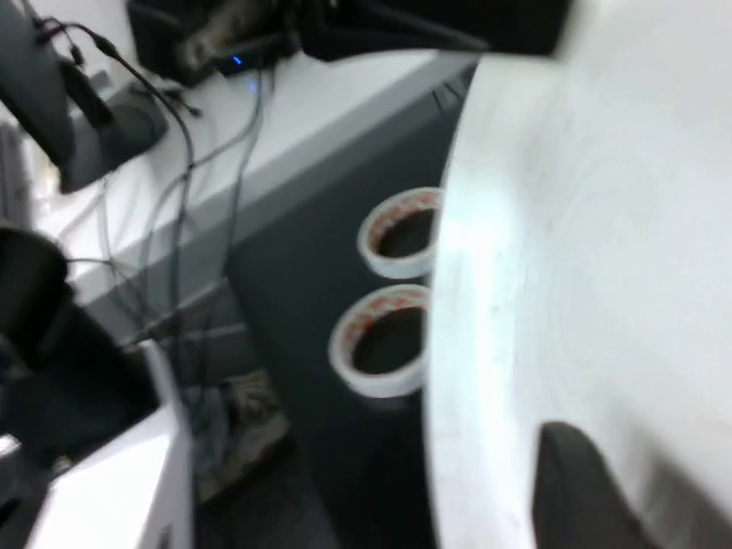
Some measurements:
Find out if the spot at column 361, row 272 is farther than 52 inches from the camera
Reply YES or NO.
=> NO.
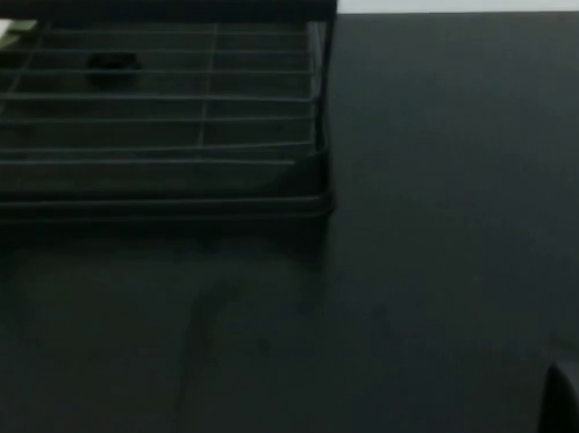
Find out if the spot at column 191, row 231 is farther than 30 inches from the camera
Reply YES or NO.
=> NO.
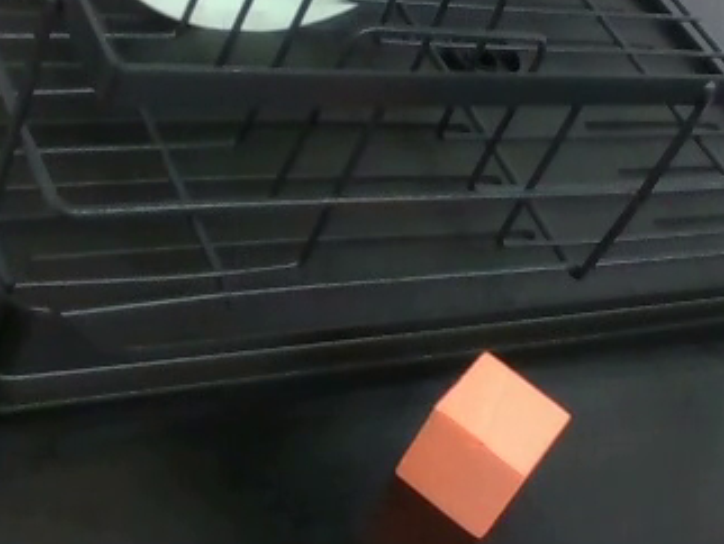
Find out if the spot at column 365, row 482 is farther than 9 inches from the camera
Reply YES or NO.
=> YES.
